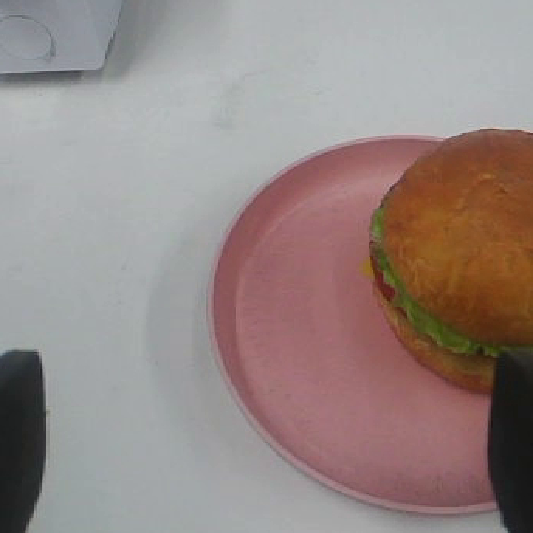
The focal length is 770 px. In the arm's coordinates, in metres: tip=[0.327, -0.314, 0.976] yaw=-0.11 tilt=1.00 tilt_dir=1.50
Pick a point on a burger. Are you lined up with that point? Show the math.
Burger: at (502, 256)
Spot straight below the gripper: below the image
Gap right in the image ≈ 0.089 m
Gap up in the image ≈ 0.122 m
Image right, in the arm's axes = (cos(yaw), sin(yaw)) = (cos(-0.11), sin(-0.11)) = (0.994, -0.110)
Image up, in the arm's axes = (-sin(yaw), cos(yaw)) = (0.110, 0.994)
Move = gap right × image right + gap up × image up = 0.089 × (0.994, -0.110) + 0.122 × (0.110, 0.994) = (0.102, 0.111) m
Goal = tip + move = (0.327, -0.314) + (0.102, 0.111) = (0.429, -0.203) m
Length of the move = √(0.102² + 0.111²) = 0.151 m
Lined up (within 0.02 m)? 0.151 ≥ 0.02, so no
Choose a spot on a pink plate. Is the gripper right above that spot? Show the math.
Pink plate: at (301, 327)
Spot straight below the gripper: below the image
Gap right in the image ≈ 0.008 m
Gap up in the image ≈ 0.140 m
Image right, in the arm's axes = (cos(yaw), sin(yaw)) = (cos(-0.11), sin(-0.11)) = (0.994, -0.110)
Image up, in the arm's axes = (-sin(yaw), cos(yaw)) = (0.110, 0.994)
Move = gap right × image right + gap up × image up = 0.008 × (0.994, -0.110) + 0.140 × (0.110, 0.994) = (0.023, 0.138) m
Goal = tip + move = (0.327, -0.314) + (0.023, 0.138) = (0.350, -0.176) m
Length of the move = √(0.023² + 0.138²) = 0.140 m
Lined up (within 0.02 m)? 0.140 ≥ 0.02, so no
